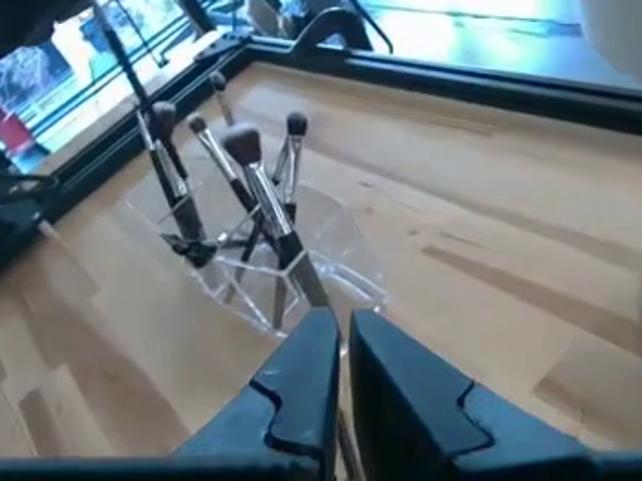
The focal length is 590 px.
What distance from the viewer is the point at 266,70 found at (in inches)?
26.57

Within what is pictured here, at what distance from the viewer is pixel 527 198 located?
374 mm

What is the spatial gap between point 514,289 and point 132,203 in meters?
0.389

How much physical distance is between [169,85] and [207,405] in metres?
0.473

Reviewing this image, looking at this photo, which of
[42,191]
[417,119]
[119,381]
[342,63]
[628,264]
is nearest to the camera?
[628,264]

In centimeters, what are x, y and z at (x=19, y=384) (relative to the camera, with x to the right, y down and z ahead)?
(-23.3, 11.1, 45.0)

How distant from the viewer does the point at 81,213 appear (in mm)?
611

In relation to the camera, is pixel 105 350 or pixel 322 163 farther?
pixel 322 163

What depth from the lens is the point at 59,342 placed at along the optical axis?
46.7cm

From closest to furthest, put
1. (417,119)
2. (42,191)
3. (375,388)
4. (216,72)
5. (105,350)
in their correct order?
(375,388)
(105,350)
(417,119)
(42,191)
(216,72)

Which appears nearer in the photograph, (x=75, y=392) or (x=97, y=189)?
(x=75, y=392)

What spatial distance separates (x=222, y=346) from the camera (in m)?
0.390

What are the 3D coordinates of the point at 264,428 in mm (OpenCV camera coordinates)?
(-6, 20, 63)

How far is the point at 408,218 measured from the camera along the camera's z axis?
0.405 m

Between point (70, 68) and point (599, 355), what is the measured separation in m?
3.725

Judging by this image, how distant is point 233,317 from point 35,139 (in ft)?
10.958

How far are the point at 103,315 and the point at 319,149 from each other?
22.5 centimetres

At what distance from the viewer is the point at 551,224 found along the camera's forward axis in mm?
353

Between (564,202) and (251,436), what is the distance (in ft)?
1.107

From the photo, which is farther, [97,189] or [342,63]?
[97,189]

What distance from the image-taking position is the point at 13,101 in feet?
10.715

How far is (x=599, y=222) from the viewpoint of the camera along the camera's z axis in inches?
13.37

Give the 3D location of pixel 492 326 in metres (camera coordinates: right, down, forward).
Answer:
(0.090, 0.045, 0.319)
